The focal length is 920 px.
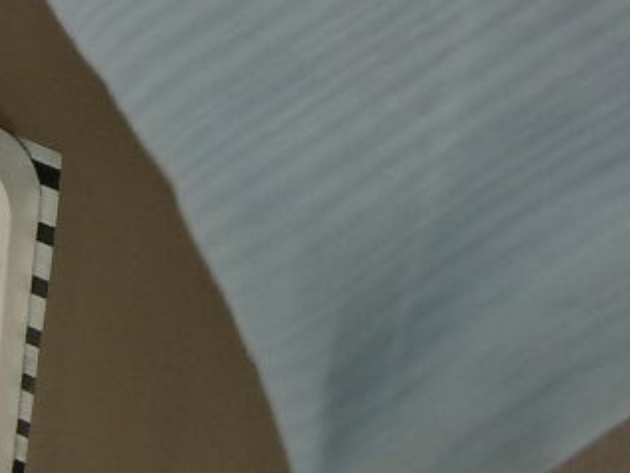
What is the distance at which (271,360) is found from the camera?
24.1 centimetres

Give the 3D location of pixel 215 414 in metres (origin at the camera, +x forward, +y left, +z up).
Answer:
(0.288, 0.031, -0.054)

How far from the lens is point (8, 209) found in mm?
272

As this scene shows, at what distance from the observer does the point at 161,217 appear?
26.3 centimetres

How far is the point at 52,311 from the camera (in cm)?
29.3

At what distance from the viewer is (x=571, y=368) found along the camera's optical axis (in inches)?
8.60

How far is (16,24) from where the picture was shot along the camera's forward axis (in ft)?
0.828

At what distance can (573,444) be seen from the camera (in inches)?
8.79

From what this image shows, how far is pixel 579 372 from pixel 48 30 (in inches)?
6.48

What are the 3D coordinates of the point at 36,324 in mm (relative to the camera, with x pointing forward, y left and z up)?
(298, 90, -29)

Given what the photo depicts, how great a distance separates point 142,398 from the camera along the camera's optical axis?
0.970 ft

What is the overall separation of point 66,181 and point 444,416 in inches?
5.02

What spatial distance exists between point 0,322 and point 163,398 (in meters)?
0.058

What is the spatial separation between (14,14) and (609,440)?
19.7 cm

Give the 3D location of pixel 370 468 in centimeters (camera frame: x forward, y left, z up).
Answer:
(23.2, -1.3, -5.6)

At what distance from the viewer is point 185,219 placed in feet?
0.819
